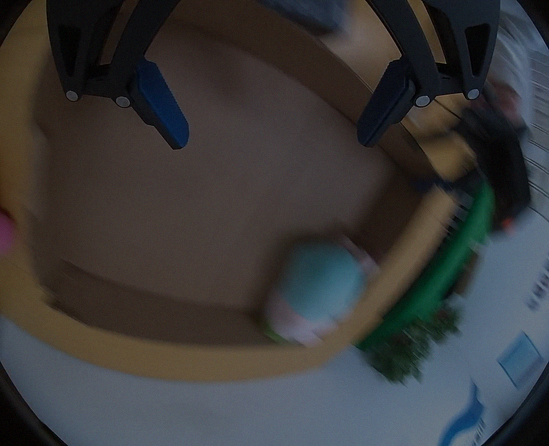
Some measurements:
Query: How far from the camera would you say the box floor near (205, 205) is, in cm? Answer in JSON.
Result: {"answer_cm": 21.8}
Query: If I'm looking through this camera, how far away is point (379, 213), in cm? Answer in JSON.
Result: {"answer_cm": 26.5}
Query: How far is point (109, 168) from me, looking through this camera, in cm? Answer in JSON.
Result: {"answer_cm": 16.2}
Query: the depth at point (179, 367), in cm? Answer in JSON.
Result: {"answer_cm": 38.5}
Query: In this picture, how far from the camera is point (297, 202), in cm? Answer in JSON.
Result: {"answer_cm": 25.5}
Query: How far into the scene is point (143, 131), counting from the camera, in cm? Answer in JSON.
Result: {"answer_cm": 16.2}
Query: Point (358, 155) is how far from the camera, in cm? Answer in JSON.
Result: {"answer_cm": 25.2}
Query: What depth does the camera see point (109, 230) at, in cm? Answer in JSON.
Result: {"answer_cm": 18.9}
